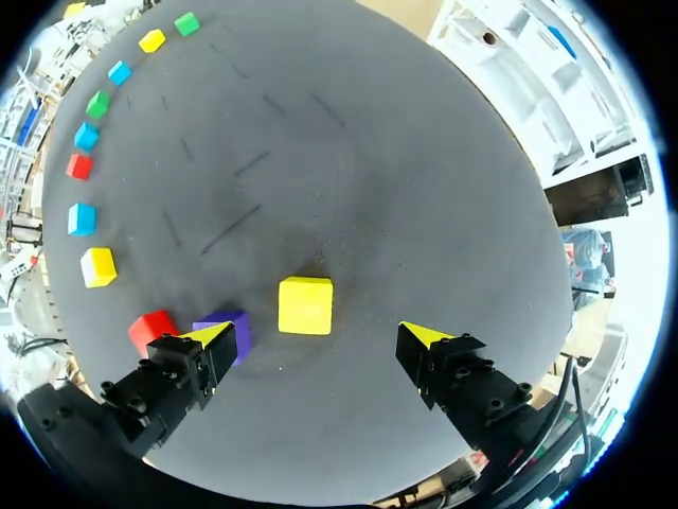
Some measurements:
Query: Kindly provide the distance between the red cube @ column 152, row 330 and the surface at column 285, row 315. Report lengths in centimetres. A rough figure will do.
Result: The vector from the red cube @ column 152, row 330 to the surface at column 285, row 315 has a length of 11 centimetres.
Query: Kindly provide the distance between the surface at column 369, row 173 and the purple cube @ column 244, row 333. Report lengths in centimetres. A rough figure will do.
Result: The vector from the surface at column 369, row 173 to the purple cube @ column 244, row 333 has a length of 15 centimetres.
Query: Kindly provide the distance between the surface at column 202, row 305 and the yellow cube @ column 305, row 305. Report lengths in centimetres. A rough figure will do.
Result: The vector from the surface at column 202, row 305 to the yellow cube @ column 305, row 305 has a length of 9 centimetres.
